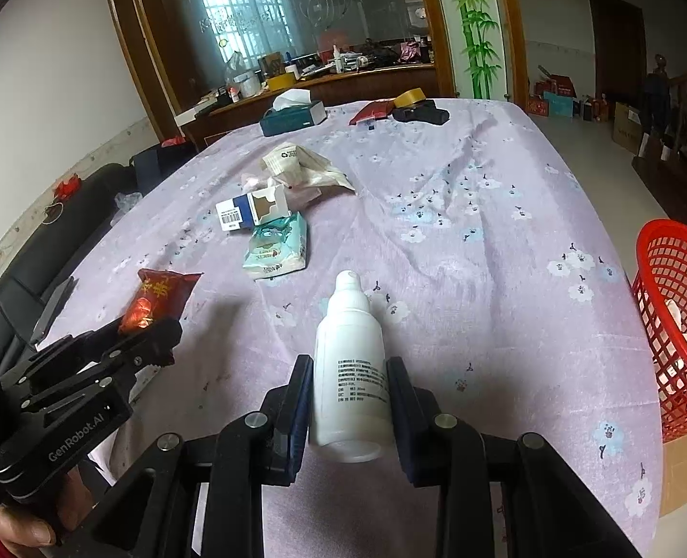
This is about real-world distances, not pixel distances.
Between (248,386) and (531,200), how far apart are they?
0.310 meters

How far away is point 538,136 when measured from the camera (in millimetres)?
381

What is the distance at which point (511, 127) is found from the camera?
42.2 centimetres

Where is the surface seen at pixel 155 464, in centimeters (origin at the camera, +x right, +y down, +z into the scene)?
(-4.9, 4.8, 5.4)

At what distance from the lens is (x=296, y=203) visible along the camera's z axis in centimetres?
29.7

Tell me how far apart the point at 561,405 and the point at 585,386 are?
0.021 meters

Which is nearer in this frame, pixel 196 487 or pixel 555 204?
pixel 196 487

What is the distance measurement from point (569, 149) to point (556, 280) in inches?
111.54

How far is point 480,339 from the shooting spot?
166mm

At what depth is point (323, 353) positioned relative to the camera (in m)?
0.114

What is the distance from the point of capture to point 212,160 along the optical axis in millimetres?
662

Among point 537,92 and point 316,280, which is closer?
point 316,280

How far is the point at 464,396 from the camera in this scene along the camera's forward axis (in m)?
0.144

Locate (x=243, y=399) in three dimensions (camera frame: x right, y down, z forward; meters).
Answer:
(-0.067, 0.079, 0.177)

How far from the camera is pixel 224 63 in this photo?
3.520ft

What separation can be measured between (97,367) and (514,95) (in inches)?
43.60

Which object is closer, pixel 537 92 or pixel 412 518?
pixel 412 518

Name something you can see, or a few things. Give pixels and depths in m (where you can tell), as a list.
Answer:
- purple floral tablecloth [473, 243]: 0.231 m
- white plastic bottle [350, 373]: 0.102 m
- red mesh basket [684, 320]
